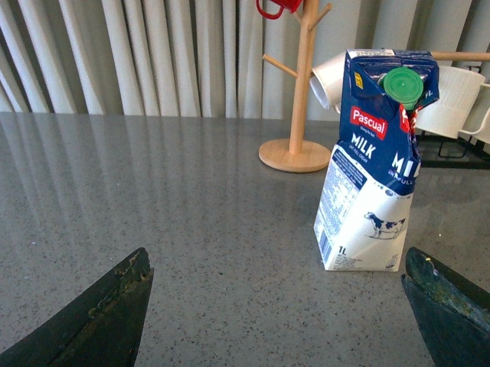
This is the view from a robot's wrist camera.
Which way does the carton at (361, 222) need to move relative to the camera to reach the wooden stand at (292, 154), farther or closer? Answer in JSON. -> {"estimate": "farther"}
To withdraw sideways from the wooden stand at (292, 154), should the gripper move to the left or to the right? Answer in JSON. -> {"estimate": "left"}
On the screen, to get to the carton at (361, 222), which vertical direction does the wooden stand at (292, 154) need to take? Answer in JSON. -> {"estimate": "down"}
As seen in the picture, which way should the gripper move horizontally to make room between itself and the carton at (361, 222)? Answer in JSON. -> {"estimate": "left"}
